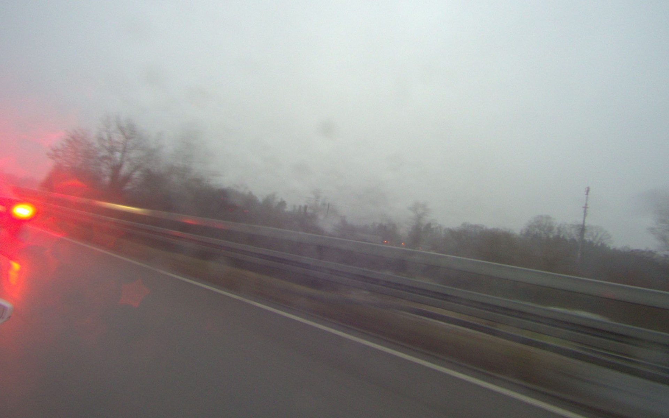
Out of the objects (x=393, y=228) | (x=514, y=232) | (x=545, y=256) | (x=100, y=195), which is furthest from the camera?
(x=514, y=232)

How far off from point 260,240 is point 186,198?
5.30 m

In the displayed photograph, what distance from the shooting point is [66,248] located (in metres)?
8.06

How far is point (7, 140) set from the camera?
7468 mm

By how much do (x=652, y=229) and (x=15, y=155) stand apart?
61.8 m

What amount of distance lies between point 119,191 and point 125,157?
22.2m

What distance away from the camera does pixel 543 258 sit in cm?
2768

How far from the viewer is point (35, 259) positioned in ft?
26.2

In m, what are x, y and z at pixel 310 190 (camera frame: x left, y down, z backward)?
(0.78, -0.85, -10.77)

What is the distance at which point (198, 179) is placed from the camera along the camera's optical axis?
1992 cm

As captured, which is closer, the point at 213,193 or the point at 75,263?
the point at 75,263

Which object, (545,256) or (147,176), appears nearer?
(147,176)

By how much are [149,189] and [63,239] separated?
9.01 metres

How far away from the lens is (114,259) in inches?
312

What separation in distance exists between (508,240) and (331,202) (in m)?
34.3

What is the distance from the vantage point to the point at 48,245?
26.7 feet

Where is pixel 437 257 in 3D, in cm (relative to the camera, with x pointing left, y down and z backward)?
(-150, 55, -508)

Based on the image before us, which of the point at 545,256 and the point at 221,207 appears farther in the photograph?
the point at 545,256

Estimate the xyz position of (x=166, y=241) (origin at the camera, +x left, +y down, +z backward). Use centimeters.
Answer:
(419, 54, -848)

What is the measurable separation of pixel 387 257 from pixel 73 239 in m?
9.19

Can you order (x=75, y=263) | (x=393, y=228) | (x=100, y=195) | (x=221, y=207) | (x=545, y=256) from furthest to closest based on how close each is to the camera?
(x=545, y=256) → (x=100, y=195) → (x=221, y=207) → (x=393, y=228) → (x=75, y=263)

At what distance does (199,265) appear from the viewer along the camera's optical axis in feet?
27.7

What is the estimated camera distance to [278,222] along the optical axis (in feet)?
36.0
